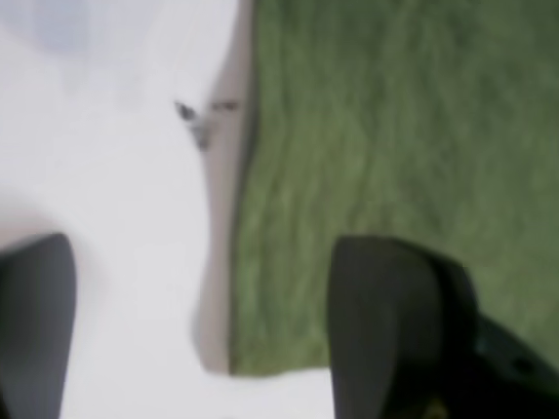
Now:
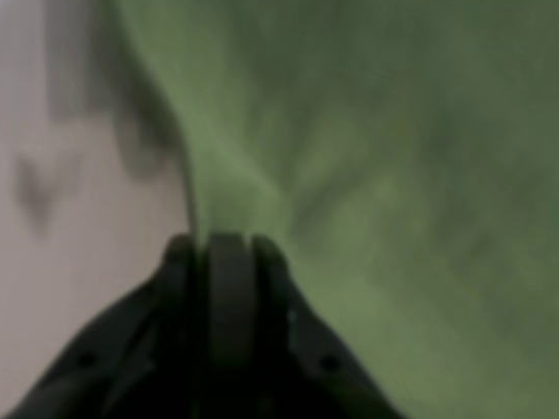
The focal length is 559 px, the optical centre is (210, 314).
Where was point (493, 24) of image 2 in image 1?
out of view
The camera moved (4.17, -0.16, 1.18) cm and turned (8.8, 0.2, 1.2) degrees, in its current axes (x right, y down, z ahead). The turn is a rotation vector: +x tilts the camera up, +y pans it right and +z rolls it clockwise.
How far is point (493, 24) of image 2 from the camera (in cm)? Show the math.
Same point in image 1: out of view, so can't triangulate
Depth by eye ~ 16.7 cm
